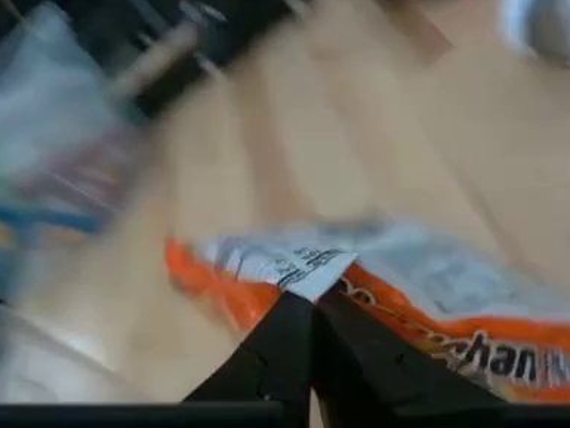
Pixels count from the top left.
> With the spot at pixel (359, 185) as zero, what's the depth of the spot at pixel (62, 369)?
8.2 centimetres
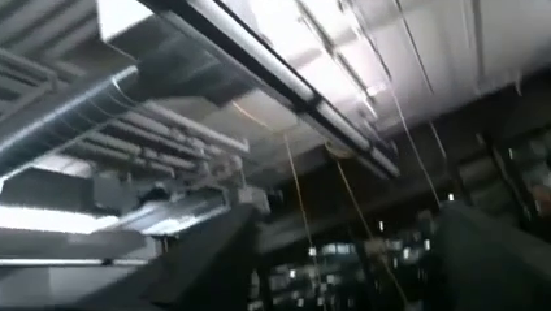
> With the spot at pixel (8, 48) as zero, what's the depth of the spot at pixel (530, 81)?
152.4 centimetres
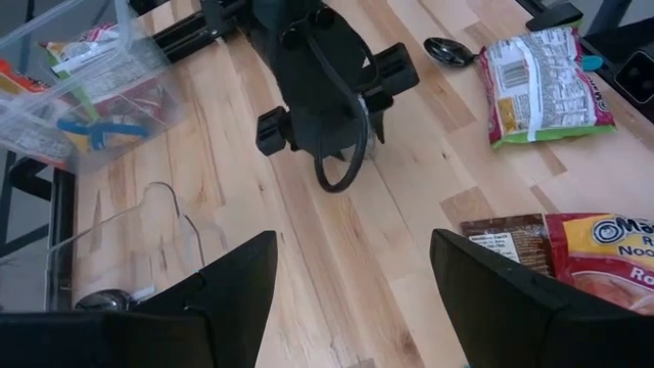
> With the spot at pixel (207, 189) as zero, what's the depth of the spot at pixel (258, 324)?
-37.6 centimetres
